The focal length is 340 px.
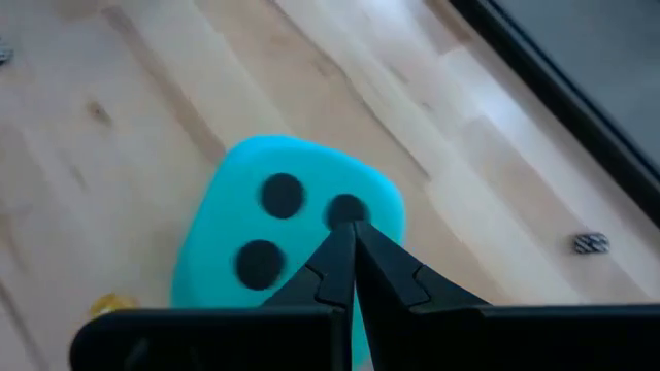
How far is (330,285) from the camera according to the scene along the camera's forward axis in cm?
6.5

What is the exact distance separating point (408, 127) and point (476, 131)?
0.054 metres

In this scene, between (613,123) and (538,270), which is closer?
(538,270)

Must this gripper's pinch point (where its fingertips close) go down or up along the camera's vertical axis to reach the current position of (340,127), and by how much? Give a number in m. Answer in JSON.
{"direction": "up", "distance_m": 0.056}

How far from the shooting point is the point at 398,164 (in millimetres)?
226

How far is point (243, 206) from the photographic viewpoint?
0.119 meters

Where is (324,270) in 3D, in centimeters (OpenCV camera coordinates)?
(-0.1, 1.9, 7.2)

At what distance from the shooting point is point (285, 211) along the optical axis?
0.121 m

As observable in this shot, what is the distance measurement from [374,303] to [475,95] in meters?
0.226

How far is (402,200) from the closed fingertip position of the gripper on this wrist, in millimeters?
116

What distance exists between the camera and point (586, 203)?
0.804ft

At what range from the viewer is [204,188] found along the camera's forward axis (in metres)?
0.198

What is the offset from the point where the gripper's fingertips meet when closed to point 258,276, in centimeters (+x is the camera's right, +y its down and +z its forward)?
(-3.4, 1.3, 0.4)

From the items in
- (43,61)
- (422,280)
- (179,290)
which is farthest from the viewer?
(43,61)

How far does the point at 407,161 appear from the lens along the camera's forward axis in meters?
0.229

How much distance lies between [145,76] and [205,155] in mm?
66

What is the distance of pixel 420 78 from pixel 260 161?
17.4 centimetres

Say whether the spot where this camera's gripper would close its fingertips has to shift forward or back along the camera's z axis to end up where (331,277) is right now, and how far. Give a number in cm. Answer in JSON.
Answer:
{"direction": "back", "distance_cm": 4.0}

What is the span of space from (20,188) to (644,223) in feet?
1.341

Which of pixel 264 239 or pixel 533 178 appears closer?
pixel 264 239

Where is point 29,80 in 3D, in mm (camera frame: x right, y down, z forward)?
(-177, -61, 198)

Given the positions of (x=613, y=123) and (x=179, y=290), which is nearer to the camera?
(x=179, y=290)

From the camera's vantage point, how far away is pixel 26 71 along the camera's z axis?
0.199 meters

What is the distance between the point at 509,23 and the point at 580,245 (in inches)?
7.15

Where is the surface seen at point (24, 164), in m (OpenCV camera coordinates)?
(-0.167, -0.010, 0.183)

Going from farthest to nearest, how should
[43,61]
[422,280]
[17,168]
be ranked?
[43,61] > [17,168] > [422,280]

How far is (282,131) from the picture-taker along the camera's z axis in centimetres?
21.8
